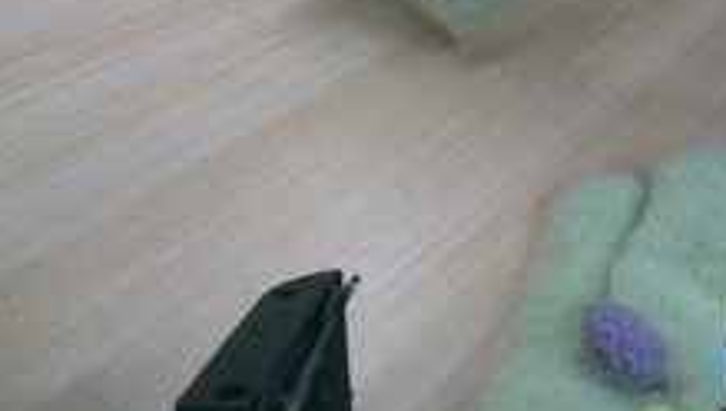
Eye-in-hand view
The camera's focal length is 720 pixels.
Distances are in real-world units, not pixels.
Going straight from pixel 230,41 to pixel 183,333 covers 8.2 cm.
The distance of pixel 644,81 from pixel 595,253 is about 8.0 cm.
Depth comparison of pixel 595,253 and pixel 230,41: the farther is pixel 230,41.
Pixel 263,233 has a depth from the camera of 16.6 cm.
Between pixel 263,233 and pixel 618,293, the distance is 7.9 cm.
